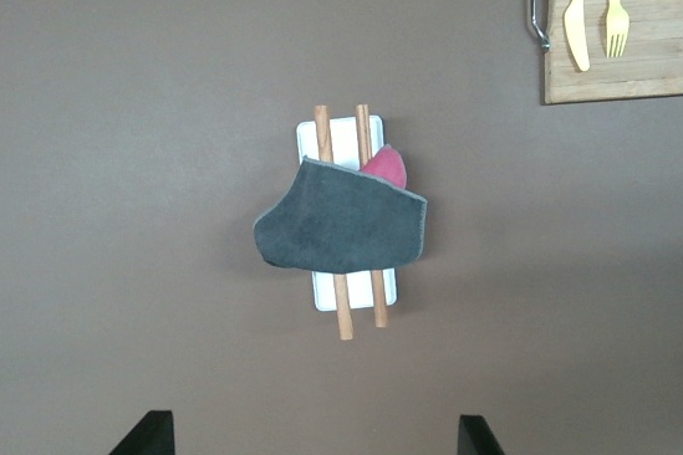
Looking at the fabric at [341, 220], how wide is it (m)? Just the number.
0.107

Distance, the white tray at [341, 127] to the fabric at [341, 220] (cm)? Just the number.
16.2

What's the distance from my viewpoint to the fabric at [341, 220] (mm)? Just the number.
485

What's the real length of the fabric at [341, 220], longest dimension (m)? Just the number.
0.166

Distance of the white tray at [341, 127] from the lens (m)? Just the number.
0.590

